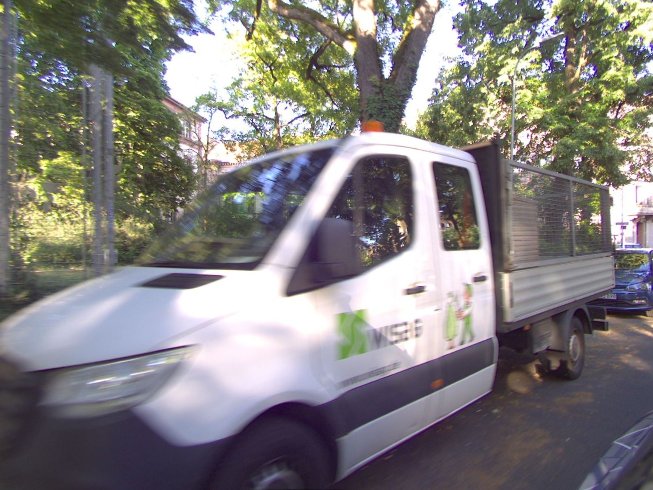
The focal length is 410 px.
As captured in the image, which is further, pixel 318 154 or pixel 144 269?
pixel 318 154

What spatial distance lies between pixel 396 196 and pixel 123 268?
1.94 metres

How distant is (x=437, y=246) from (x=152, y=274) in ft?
6.17

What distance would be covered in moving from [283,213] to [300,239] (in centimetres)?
17

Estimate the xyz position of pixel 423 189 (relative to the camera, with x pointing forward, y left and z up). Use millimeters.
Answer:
(2870, -672, 374)

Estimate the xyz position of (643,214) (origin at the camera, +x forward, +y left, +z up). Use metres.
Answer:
(46.00, -34.14, 3.13)

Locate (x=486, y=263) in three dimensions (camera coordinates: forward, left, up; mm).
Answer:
(3331, -1274, -140)

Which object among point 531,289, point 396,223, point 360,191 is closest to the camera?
point 360,191

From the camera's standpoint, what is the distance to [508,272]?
3.47m

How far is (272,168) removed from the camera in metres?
2.56

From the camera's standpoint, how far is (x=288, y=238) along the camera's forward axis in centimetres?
202

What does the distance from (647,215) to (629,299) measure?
48.0 m

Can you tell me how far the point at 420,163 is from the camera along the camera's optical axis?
2887mm

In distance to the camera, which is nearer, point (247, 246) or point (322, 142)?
point (247, 246)

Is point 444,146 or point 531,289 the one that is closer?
point 444,146

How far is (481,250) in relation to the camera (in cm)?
329

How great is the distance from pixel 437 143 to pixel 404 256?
105 centimetres

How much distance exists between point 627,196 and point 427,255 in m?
54.1

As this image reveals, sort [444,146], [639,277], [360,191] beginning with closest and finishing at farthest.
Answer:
[360,191], [444,146], [639,277]

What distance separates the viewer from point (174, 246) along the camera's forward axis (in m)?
2.54

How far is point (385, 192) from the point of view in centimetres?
294

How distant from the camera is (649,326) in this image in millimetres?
7723

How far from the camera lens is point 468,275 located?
10.1 feet
